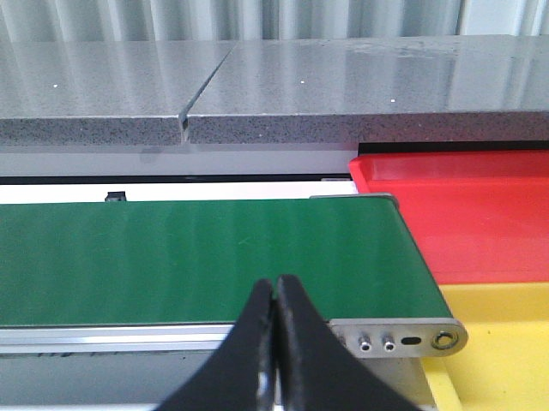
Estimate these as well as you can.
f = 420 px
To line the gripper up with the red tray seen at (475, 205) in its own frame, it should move 23.3 cm right and 11.5 cm down.
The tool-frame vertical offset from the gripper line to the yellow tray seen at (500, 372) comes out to 14.9 cm down.
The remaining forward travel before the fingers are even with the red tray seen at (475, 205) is 36.6 cm.
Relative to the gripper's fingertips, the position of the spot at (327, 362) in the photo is lower.
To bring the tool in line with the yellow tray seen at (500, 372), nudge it right.
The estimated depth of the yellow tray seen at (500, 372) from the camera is 29.8 cm.
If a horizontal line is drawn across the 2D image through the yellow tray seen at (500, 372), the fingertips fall above it.
